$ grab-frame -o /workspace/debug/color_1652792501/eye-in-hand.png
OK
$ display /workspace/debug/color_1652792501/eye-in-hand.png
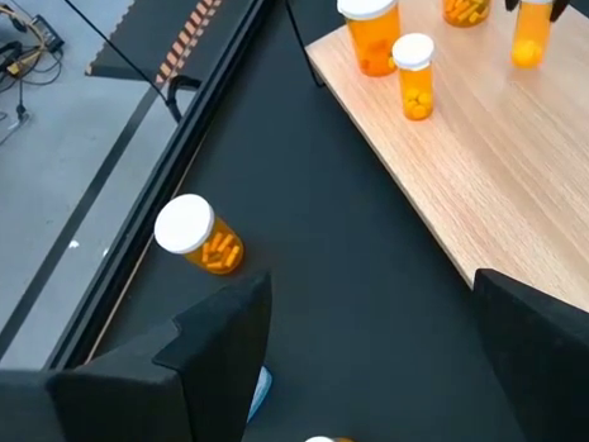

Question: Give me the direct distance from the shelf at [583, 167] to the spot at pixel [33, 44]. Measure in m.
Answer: 2.66m

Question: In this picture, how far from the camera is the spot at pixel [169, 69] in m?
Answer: 1.86m

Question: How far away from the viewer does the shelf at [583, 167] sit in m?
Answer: 0.25m

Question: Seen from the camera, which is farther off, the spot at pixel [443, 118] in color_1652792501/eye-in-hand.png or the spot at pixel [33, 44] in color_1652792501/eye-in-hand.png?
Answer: the spot at pixel [33, 44] in color_1652792501/eye-in-hand.png

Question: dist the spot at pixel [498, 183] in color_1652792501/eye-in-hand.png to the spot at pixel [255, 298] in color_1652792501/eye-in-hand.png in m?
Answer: 0.23m

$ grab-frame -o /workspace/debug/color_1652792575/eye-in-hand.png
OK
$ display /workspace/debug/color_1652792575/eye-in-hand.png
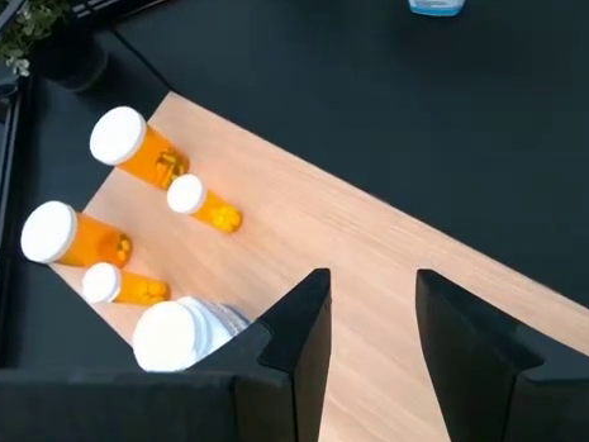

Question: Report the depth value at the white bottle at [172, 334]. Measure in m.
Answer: 0.23m

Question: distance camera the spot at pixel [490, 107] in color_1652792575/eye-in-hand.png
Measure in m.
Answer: 0.33m

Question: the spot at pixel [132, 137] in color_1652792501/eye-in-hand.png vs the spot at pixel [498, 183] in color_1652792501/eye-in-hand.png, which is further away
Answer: the spot at pixel [132, 137] in color_1652792501/eye-in-hand.png

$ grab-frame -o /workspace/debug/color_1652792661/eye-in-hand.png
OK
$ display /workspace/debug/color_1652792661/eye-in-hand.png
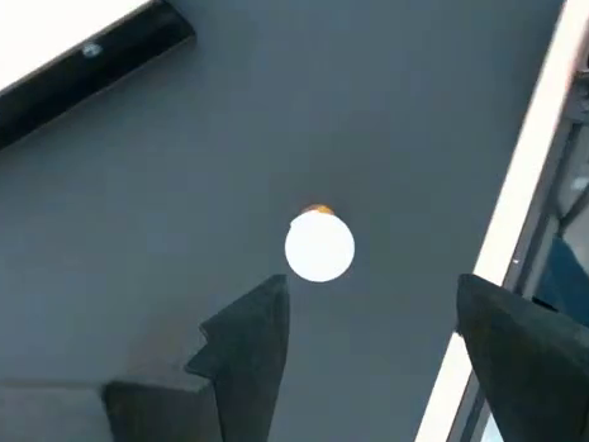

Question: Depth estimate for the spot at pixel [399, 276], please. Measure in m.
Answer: 0.23m

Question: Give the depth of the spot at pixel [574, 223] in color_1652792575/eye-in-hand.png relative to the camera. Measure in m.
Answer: 0.27m

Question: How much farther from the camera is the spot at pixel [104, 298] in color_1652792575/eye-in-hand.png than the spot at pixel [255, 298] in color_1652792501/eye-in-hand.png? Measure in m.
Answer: 0.19m

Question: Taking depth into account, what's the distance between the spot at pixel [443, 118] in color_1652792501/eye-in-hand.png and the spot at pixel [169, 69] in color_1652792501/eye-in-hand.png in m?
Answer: 1.79m

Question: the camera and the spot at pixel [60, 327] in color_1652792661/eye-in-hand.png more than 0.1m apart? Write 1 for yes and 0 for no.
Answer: 1

